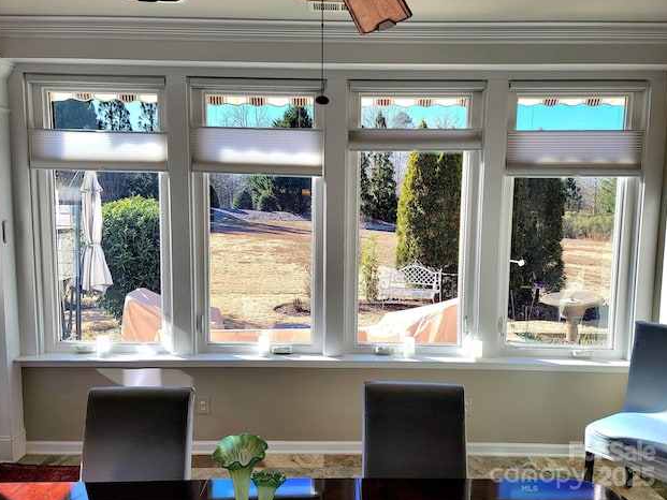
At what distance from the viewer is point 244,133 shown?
2.76m

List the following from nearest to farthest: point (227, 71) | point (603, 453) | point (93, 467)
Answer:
point (93, 467) < point (603, 453) < point (227, 71)

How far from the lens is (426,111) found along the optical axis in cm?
283

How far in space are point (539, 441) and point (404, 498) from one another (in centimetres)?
191

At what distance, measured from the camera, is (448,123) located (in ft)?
9.31

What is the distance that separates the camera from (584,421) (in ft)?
9.43

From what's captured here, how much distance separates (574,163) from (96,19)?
9.63 feet

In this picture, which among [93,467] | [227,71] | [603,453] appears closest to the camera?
[93,467]

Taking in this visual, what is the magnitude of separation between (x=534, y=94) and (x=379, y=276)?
1506 millimetres

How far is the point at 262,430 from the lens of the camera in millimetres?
2910

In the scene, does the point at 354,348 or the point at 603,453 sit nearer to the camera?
the point at 603,453

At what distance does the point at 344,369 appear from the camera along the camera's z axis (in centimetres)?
287

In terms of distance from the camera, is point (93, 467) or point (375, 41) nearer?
point (93, 467)

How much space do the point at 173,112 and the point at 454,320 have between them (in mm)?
2231

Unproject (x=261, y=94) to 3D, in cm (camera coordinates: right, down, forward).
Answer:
(-46, -98, 283)

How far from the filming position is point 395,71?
8.91 feet

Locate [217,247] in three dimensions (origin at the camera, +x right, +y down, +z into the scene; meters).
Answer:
(-0.76, -0.02, 2.93)

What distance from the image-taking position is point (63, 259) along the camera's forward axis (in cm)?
292

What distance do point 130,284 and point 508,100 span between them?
2.70m

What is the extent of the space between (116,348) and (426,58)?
2.68 meters

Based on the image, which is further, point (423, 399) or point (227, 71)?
point (227, 71)

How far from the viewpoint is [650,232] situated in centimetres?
277

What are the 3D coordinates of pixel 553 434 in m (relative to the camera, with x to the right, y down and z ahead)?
(1.43, 1.19, 2.89)
